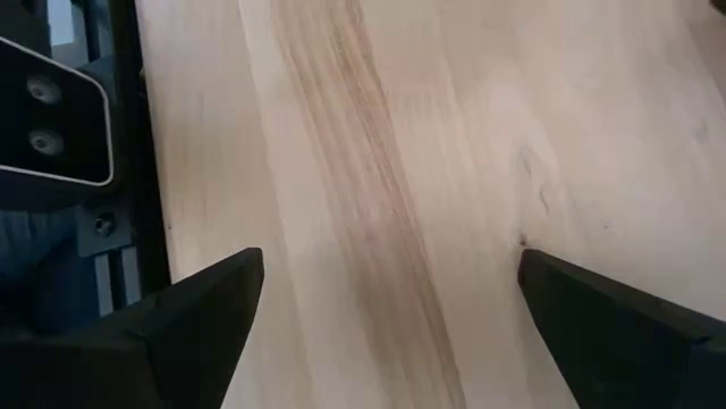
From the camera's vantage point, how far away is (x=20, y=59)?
0.370 ft

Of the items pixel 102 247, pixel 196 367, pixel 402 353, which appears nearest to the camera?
pixel 196 367

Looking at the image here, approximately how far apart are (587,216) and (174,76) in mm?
158

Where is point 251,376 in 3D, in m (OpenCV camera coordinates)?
(-0.037, 0.059, 0.123)

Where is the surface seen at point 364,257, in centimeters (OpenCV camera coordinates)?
(0.1, 1.8, 12.0)

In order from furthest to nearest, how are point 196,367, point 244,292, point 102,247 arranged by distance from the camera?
point 102,247
point 244,292
point 196,367

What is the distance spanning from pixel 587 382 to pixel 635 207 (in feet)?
0.178

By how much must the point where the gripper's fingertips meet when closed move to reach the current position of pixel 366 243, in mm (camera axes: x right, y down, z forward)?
(-9, -5, 12)

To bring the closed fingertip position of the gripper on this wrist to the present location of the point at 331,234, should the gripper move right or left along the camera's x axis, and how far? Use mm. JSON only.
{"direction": "left", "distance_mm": 21}

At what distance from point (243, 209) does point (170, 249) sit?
33 mm

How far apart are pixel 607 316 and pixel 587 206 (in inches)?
1.73

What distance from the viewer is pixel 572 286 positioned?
0.276ft

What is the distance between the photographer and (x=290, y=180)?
5.12 inches

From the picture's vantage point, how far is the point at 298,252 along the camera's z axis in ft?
0.412

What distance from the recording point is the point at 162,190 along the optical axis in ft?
0.464

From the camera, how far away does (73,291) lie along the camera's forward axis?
0.141 m

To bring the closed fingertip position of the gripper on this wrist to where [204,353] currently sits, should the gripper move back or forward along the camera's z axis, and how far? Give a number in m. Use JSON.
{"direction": "back", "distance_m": 0.034}

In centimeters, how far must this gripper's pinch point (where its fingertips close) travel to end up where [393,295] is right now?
1.3

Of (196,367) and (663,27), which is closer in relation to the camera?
(196,367)

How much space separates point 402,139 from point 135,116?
107 millimetres

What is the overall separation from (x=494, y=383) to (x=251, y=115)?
0.397ft

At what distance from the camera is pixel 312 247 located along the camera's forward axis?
0.410 feet

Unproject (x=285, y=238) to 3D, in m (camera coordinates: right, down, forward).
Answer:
(-0.026, 0.012, 0.127)

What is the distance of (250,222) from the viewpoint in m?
0.131

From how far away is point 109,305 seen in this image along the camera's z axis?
0.136 metres

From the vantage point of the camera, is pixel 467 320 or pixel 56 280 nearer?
pixel 467 320

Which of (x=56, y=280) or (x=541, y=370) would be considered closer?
(x=541, y=370)
